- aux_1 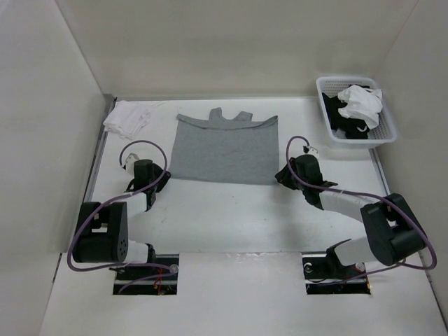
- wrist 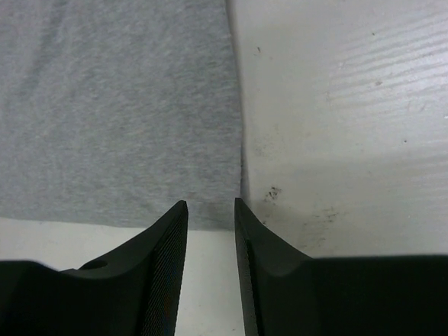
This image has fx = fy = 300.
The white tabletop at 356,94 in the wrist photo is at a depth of 14 cm.
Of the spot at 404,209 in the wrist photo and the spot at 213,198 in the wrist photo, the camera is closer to the spot at 404,209 in the wrist photo.
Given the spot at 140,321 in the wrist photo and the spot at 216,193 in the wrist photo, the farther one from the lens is the spot at 216,193 in the wrist photo.
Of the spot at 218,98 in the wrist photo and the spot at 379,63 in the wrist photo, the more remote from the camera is the spot at 218,98 in the wrist photo.
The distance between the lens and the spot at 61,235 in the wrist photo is 27 cm.
